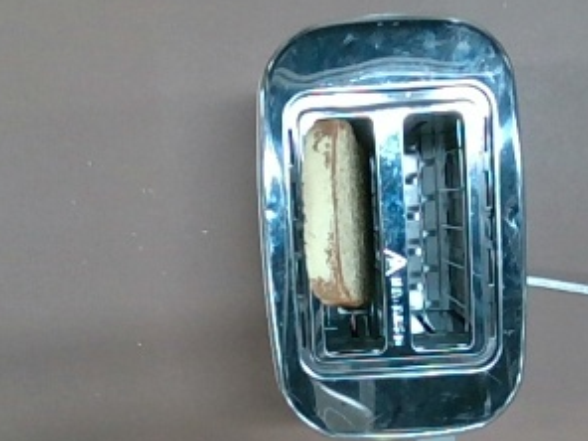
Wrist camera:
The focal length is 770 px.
the toaster length ... 24.8cm
width across the toaster ... 15.5cm
the toaster range from camera ... 44.7cm
